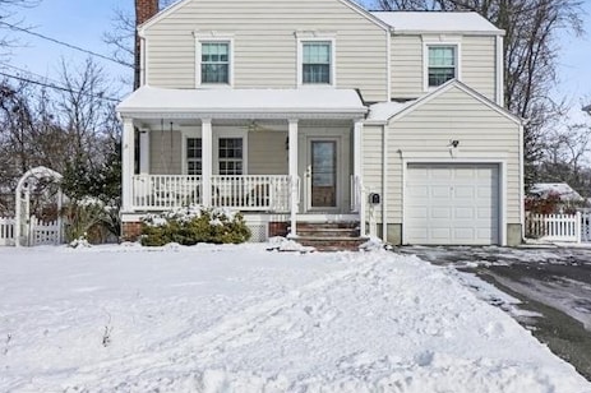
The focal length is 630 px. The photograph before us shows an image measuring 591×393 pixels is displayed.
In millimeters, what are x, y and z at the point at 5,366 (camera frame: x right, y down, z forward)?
(-2126, 1250, 4743)

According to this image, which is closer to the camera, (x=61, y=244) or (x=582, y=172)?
(x=61, y=244)

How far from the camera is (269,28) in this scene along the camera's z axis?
1717 centimetres

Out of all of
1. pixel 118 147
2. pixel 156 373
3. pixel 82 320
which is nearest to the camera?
pixel 156 373

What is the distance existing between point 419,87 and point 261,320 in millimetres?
12989

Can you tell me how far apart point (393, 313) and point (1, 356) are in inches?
139

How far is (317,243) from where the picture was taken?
13.8 meters

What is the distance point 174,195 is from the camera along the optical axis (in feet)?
51.4

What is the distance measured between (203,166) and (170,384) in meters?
11.6

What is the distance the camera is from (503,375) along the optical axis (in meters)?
4.18

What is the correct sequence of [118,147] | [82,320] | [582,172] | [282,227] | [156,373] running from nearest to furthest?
1. [156,373]
2. [82,320]
3. [282,227]
4. [118,147]
5. [582,172]

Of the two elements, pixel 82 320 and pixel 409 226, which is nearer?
pixel 82 320

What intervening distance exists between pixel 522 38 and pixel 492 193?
13837 millimetres

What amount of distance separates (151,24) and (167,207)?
17.7ft

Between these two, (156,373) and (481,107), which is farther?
(481,107)

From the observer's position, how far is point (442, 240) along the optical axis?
15779mm

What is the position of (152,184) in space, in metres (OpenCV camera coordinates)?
(-3.52, -0.31, 15.65)

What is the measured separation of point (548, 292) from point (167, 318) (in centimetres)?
508

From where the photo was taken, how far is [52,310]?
21.0ft

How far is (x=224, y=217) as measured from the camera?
1437 cm

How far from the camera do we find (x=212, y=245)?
13.6 meters

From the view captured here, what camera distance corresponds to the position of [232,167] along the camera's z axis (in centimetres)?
1735

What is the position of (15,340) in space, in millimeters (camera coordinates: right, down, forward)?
(-2302, 1182, 5313)
